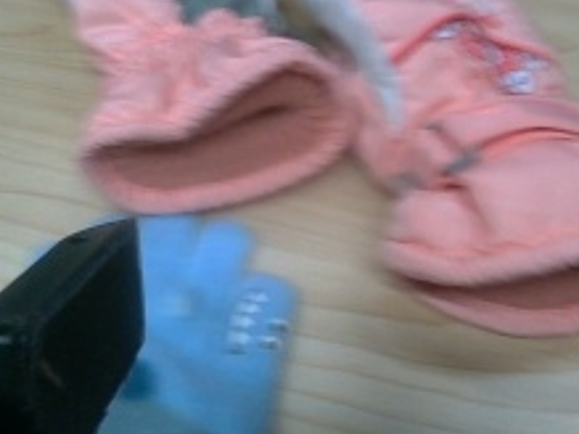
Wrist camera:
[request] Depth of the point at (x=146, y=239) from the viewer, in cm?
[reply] 20.4
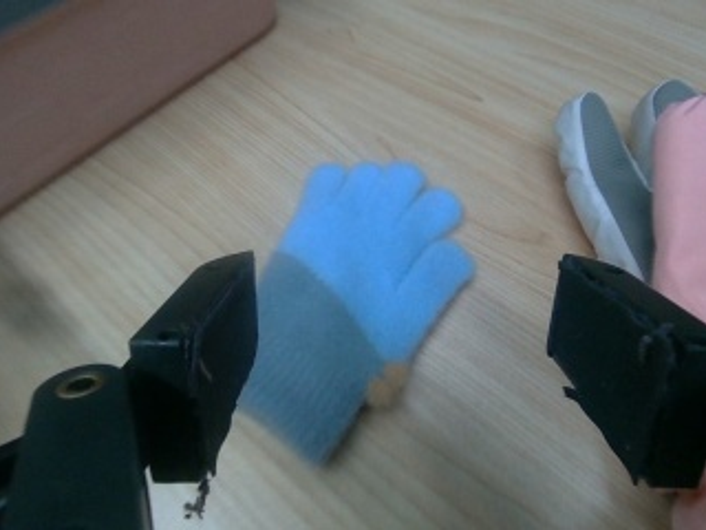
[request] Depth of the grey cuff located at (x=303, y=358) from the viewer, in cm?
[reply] 17.4
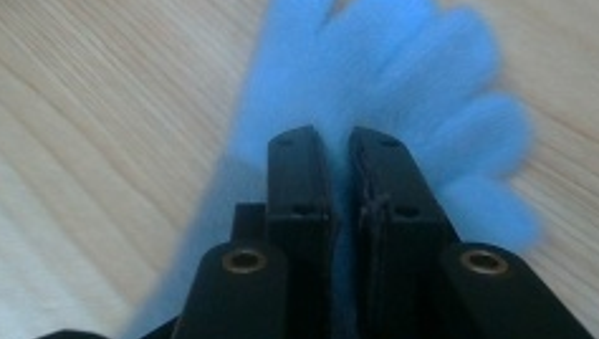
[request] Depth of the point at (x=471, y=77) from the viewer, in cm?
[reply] 10.7
